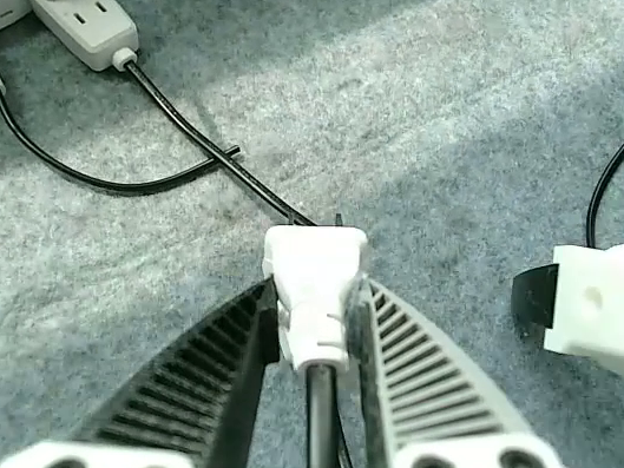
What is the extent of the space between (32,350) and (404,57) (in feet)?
0.796

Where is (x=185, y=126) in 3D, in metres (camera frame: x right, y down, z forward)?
(-0.062, -0.052, 0.259)

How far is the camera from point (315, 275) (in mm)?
129

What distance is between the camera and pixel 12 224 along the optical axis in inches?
9.16

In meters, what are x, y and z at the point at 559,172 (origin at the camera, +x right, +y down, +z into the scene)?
(0.141, -0.035, 0.302)

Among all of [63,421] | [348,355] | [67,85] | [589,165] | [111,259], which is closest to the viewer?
[348,355]

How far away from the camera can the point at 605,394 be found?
259 millimetres

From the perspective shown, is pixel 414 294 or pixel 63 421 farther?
pixel 414 294

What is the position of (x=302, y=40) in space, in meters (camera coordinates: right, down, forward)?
(-0.005, -0.110, 0.301)

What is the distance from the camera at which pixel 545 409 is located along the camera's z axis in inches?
9.92

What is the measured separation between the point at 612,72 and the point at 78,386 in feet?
1.161

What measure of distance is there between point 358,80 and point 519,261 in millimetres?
131

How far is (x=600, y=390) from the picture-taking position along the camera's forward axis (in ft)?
0.852

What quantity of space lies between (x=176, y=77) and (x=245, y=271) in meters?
0.111

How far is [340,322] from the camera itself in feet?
0.398

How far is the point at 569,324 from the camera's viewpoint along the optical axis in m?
0.193

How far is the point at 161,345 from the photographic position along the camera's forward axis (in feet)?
0.745

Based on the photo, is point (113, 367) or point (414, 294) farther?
point (414, 294)

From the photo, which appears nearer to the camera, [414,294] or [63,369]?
[63,369]

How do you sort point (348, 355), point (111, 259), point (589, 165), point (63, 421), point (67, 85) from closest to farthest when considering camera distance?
1. point (348, 355)
2. point (63, 421)
3. point (111, 259)
4. point (67, 85)
5. point (589, 165)

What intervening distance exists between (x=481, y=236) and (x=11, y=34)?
0.852 feet

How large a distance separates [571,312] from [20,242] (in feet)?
0.730

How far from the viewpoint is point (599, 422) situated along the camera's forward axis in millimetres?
254
